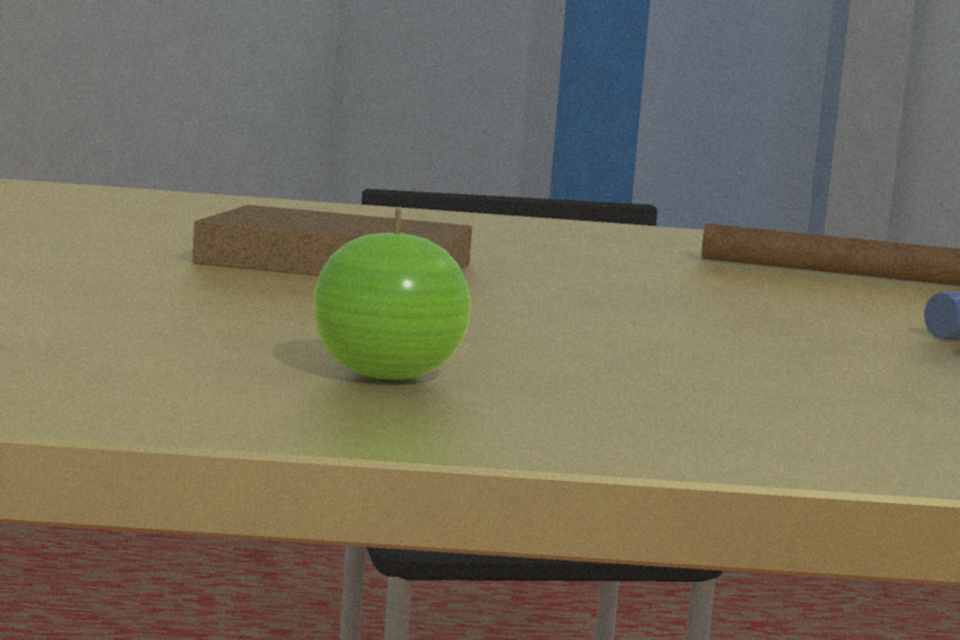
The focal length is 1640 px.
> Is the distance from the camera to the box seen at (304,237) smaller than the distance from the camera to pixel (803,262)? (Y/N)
Y
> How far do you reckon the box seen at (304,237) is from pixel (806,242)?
around 365 mm
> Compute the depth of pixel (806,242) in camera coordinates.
around 1105 mm
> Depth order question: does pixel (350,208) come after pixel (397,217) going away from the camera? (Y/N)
Y
